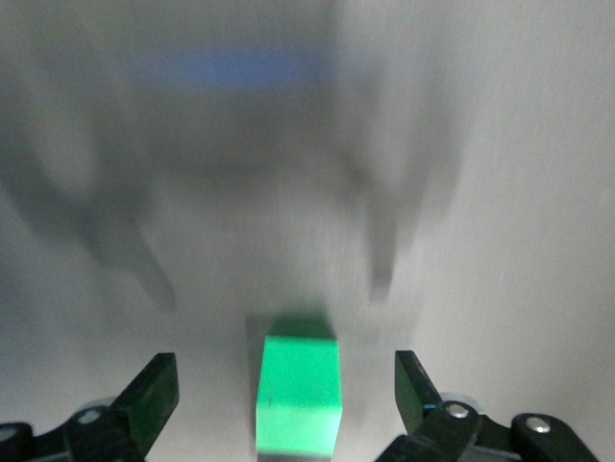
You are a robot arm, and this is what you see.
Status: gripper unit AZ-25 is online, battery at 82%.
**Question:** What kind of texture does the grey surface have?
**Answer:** Fine brushed-metal streaks

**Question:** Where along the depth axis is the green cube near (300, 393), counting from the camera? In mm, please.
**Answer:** 155 mm.

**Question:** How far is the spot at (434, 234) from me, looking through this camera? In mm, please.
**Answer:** 151 mm.

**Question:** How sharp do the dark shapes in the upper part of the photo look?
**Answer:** They look soft and blurry, like smeared shadows or reflections on the surface.

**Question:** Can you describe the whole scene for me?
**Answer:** A bright green block sits on a grey, metallic-looking surface, between two black gripper fingers at the bottom of the view. Blurry dark shadows or reflections and a faint blue patch show on the surface above it.

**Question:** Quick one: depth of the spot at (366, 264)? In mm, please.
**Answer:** 158 mm.

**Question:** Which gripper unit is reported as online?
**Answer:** The gripper unit reported as online is AZ-25.

